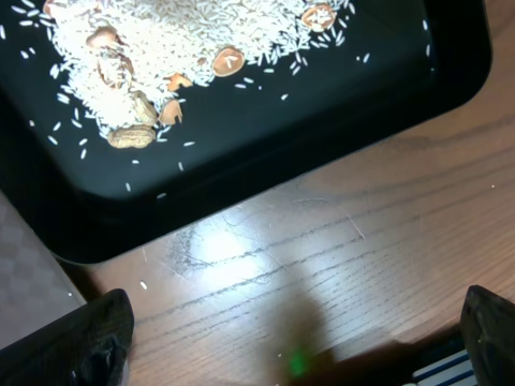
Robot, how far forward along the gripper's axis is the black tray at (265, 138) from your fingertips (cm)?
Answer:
14.9
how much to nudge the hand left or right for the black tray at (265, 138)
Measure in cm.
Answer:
left: 1.7
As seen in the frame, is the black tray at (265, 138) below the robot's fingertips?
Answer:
no
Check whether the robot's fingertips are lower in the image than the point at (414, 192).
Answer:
yes
